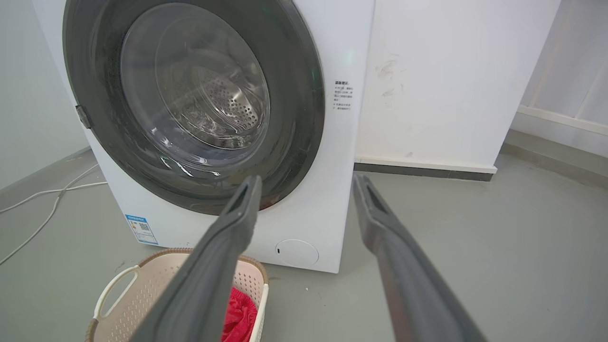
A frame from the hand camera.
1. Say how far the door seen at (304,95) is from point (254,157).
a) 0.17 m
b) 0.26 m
a
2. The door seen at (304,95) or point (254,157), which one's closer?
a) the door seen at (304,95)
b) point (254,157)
a
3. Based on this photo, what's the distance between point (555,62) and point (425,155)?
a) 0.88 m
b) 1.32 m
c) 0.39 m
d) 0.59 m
a
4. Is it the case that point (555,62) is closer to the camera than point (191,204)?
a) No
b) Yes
a
